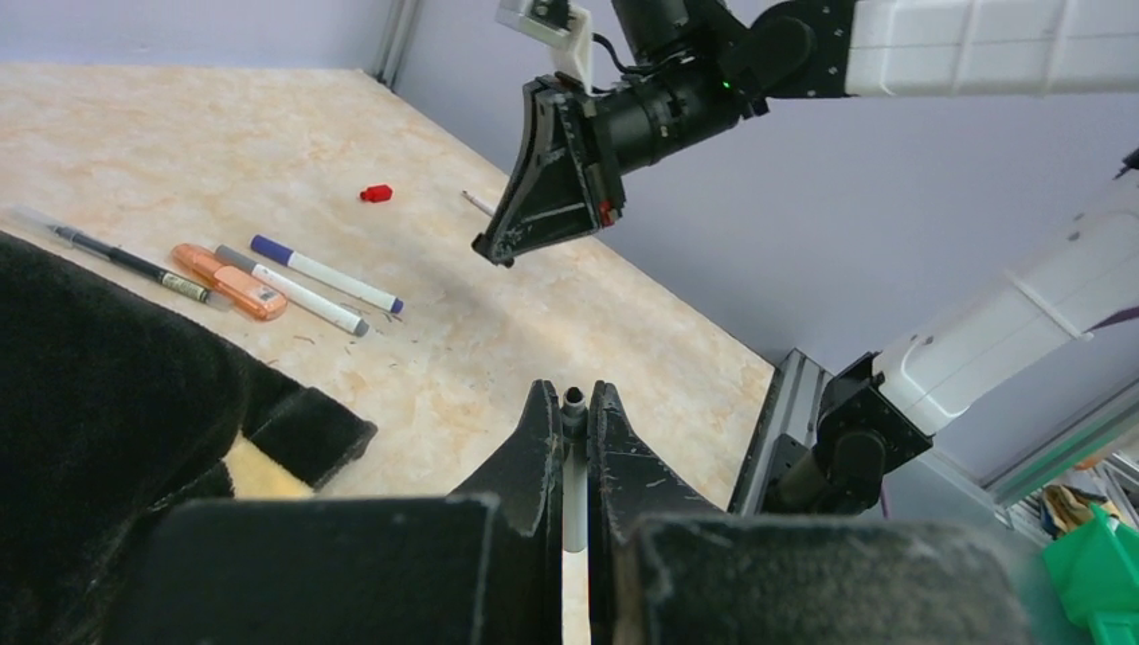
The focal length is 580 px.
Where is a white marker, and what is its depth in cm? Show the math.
Position in the image: (298, 294)
Edge pixels: (216, 250), (366, 331)
Span in pixels = √((366 − 216)² + (331 − 250)²) = 170 px
Real span ≈ 12.2 cm
Distance = focal length × real span ÷ span in pixels = 580 × 12.2 ÷ 170 = 41.6 cm
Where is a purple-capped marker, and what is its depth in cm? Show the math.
Position in the image: (262, 245)
Edge pixels: (251, 240), (401, 309)
Span in pixels = √((401 − 251)² + (309 − 240)²) = 165 px
Real span ≈ 12.5 cm
Distance = focal length × real span ÷ span in pixels = 580 × 12.5 ÷ 165 = 43.9 cm
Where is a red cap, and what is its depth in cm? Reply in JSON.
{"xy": [378, 194], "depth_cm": 58.0}
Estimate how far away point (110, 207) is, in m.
0.417
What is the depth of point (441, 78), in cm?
86.3
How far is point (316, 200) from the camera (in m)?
0.538
